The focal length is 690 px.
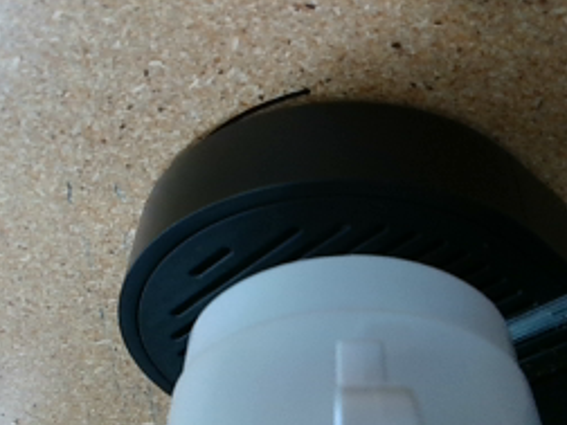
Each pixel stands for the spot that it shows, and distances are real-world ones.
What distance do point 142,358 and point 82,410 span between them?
0.107m

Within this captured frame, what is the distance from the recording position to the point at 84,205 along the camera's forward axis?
19.6cm

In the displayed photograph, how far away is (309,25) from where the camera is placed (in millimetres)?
151

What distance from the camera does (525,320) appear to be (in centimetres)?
17.2

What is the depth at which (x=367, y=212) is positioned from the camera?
0.481 feet

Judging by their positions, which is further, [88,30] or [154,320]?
[154,320]

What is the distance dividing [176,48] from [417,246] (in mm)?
71

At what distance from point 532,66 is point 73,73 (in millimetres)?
106

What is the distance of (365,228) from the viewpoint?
15.0cm

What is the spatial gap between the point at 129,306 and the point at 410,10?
0.322 ft

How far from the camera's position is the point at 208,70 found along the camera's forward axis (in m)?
0.161

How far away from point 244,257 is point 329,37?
0.176 feet

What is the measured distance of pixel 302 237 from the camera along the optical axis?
153mm

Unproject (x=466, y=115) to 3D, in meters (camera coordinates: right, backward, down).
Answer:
(0.044, -0.165, -0.023)

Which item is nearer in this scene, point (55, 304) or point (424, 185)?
point (424, 185)

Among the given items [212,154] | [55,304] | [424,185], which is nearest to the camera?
[424,185]

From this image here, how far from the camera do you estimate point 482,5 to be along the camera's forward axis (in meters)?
0.145

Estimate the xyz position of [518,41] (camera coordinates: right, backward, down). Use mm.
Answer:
(52, -150, -38)

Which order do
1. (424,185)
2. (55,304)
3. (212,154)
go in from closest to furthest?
1. (424,185)
2. (212,154)
3. (55,304)

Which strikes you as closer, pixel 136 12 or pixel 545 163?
pixel 136 12

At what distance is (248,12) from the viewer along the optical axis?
0.149 m

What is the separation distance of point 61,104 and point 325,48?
0.066 metres

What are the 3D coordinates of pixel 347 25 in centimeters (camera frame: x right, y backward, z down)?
(1.4, -15.0, -4.1)
